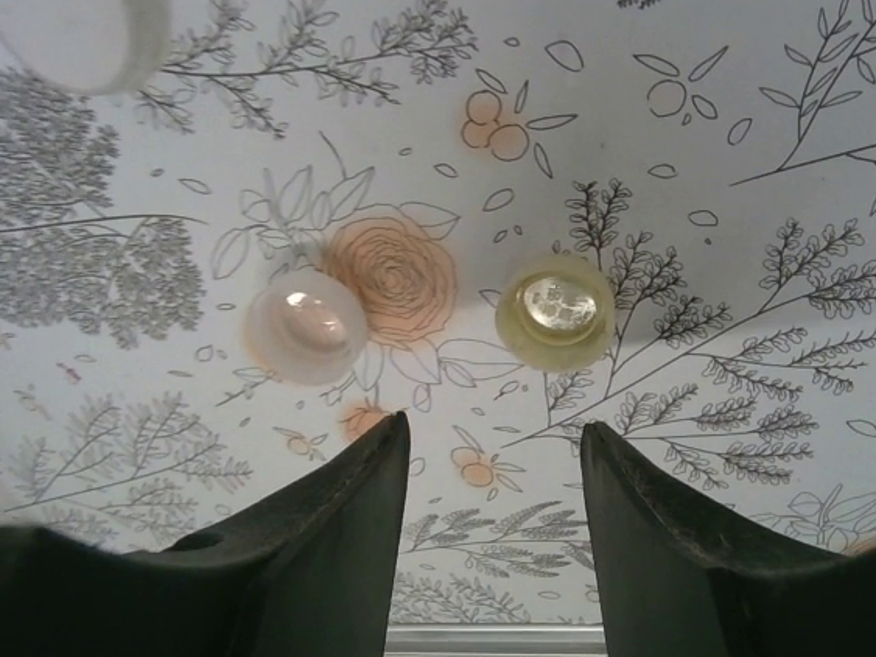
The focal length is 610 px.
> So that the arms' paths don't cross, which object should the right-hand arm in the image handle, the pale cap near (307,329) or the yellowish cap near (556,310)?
the yellowish cap
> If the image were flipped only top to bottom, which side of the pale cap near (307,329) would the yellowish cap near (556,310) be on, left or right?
right
